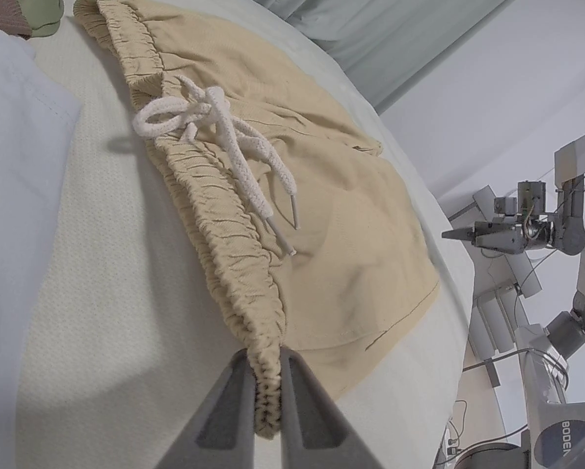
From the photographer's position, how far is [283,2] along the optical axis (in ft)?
3.134

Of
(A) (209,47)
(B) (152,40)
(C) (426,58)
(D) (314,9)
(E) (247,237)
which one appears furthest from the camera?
(C) (426,58)

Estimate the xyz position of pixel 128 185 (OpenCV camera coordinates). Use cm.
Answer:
(-8.0, -2.3, 10.8)

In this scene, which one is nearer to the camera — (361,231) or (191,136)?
(191,136)

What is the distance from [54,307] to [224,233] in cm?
7.1

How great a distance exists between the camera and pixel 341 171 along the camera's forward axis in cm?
24.3

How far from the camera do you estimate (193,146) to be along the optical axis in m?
0.117

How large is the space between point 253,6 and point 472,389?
273.0cm

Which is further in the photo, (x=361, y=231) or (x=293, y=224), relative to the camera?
(x=361, y=231)

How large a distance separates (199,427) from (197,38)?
23.6cm

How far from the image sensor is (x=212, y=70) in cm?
16.2

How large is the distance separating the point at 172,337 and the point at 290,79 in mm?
290

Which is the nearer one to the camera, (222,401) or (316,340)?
(222,401)

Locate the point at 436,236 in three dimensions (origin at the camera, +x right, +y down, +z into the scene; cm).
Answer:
(35.8, 0.9, 59.7)

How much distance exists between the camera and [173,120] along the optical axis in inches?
4.39

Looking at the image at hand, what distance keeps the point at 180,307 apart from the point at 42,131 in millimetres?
97

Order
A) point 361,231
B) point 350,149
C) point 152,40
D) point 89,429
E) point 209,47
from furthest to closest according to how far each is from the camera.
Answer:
point 350,149 → point 361,231 → point 209,47 → point 152,40 → point 89,429

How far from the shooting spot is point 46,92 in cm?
7.4

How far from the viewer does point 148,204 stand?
0.365 feet

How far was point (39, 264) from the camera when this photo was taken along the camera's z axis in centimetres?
6.1

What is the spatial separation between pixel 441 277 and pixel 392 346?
0.333 metres

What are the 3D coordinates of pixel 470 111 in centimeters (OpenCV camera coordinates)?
(149.9, -97.7, 174.5)

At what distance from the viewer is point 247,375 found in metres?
0.073
